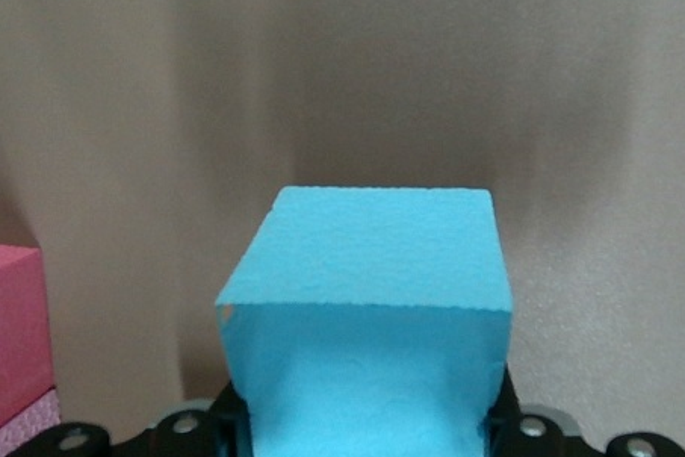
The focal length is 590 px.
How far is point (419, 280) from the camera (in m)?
0.121
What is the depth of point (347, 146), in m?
0.195
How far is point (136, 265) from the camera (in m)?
0.217
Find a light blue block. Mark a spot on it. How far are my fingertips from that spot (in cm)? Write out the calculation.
Where the fingertips would meet: at (377, 393), depth ≈ 16.4 cm
Light blue block: at (365, 304), depth ≈ 11.3 cm
Ahead = object depth - fingertip depth = 11.3 - 16.4 = -5.1 cm
Right of the fingertips ≈ 0.1 cm
Down from the fingertips ≈ -3.6 cm
Straight-line distance = √(ahead² + right² + down²) = √((-5.1)² + 0.1² + (-3.6)²) = 6.2 cm
